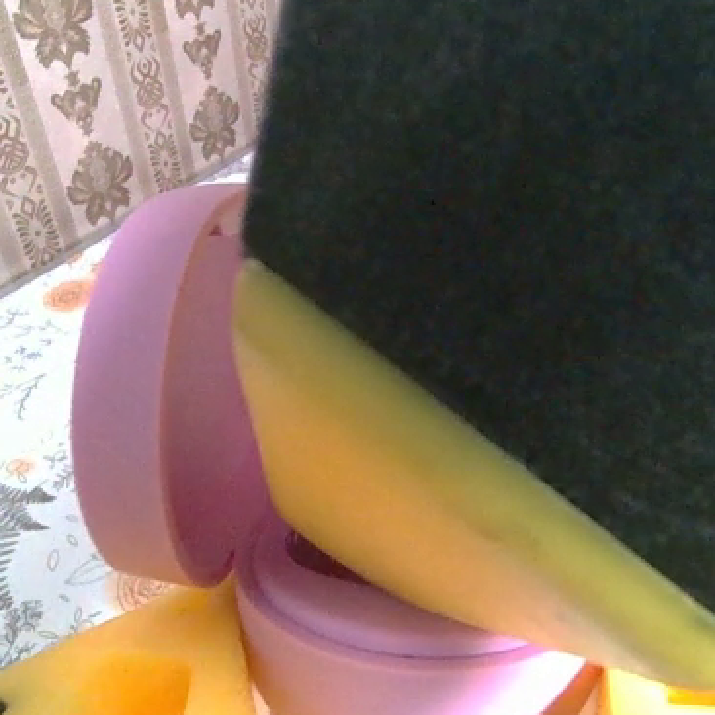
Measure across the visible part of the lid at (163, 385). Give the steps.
Physical size ~ 3.5 cm
Edge pixels: (150, 202), (178, 582)
Size in the image = sqrt((178 - 150)**2 + (582 - 202)**2) = 381 px
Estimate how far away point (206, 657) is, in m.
0.068
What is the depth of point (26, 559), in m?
0.382
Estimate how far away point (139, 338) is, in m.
0.060
